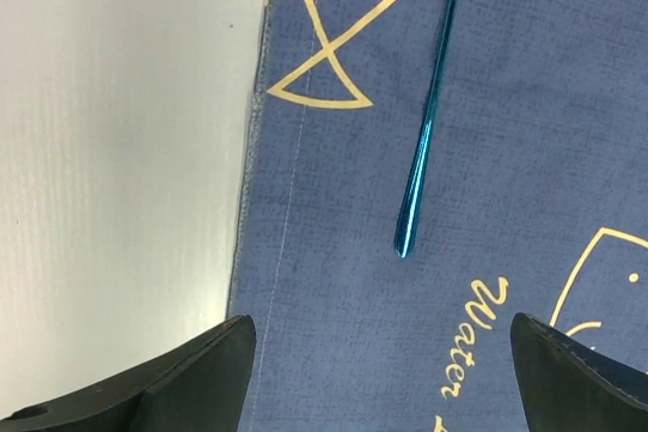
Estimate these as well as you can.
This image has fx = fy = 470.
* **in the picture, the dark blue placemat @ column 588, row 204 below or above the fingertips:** above
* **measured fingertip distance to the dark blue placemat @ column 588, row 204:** 7.8 inches
